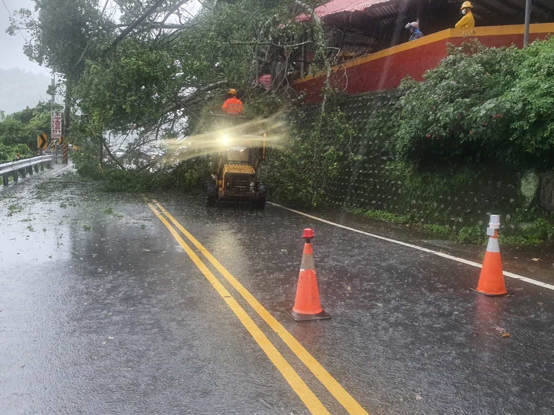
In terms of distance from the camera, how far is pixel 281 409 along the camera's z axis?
367 centimetres

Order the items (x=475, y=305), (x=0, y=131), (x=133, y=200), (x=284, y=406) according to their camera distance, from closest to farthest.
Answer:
1. (x=284, y=406)
2. (x=475, y=305)
3. (x=133, y=200)
4. (x=0, y=131)

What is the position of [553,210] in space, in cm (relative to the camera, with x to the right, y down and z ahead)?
(512, 6, 995)

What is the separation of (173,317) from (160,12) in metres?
22.7

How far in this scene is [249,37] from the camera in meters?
19.6

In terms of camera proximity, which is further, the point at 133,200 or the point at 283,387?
the point at 133,200

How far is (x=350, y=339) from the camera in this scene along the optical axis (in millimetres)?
5009

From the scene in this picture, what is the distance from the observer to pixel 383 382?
13.4 ft

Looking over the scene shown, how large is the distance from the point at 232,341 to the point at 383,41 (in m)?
19.8

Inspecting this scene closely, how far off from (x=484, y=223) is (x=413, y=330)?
20.9 ft

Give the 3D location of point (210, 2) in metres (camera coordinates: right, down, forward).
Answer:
(-3.15, -9.77, 25.76)

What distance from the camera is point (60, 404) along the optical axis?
147 inches

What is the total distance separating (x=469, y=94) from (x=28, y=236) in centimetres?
911

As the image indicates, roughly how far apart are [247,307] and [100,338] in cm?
163

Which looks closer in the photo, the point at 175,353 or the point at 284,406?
the point at 284,406

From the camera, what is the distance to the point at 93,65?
803 inches

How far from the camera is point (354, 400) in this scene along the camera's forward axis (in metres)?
3.80

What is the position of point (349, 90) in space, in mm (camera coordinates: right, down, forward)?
(2576, -4151, 19144)

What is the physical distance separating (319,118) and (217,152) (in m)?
3.34

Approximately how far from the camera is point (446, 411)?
3640mm

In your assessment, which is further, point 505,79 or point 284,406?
point 505,79

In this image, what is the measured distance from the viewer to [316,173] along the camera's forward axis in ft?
52.6

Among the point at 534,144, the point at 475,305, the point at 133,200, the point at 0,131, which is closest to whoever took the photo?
the point at 475,305
